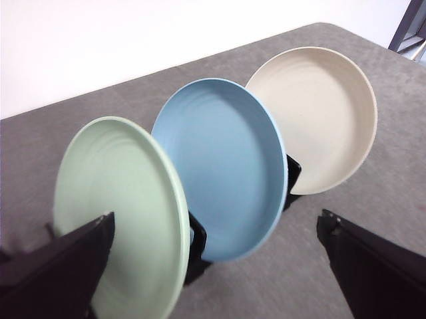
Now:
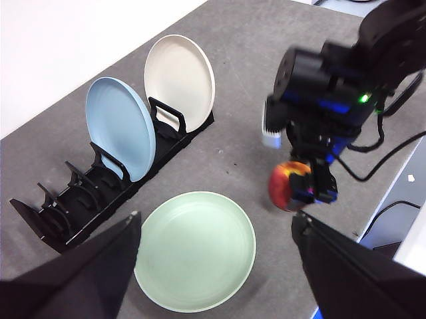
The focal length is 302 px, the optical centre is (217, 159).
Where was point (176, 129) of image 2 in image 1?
hidden
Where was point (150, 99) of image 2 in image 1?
hidden
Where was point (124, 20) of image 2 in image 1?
[211, 17]
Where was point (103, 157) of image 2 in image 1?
hidden
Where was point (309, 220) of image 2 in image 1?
on the gripper
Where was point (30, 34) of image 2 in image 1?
out of view
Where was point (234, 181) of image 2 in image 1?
hidden
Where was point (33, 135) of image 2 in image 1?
[51, 127]
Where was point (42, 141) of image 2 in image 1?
[61, 140]
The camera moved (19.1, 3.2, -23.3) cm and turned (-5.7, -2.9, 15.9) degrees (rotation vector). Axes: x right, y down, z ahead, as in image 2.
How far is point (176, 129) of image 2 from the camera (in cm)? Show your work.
In image 1: hidden, so can't triangulate
Estimated depth: about 66.8 cm
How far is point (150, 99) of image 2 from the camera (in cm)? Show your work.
In image 1: hidden, so can't triangulate
Estimated depth: about 67.1 cm
